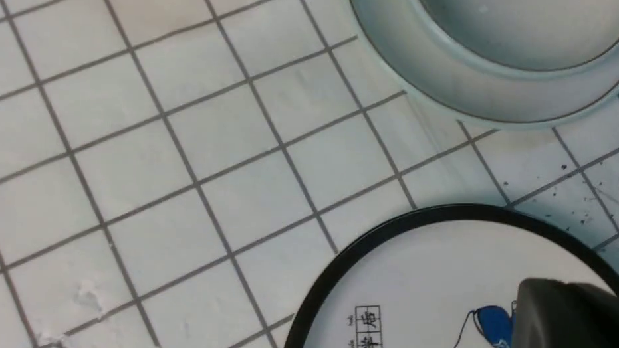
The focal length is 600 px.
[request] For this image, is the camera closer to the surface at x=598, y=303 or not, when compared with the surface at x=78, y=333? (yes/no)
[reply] Yes.
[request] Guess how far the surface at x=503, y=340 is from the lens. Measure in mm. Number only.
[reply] 294
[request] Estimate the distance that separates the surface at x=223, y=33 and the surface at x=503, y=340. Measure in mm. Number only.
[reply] 213
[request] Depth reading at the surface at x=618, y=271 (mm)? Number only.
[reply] 313
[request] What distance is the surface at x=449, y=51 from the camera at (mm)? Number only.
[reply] 289
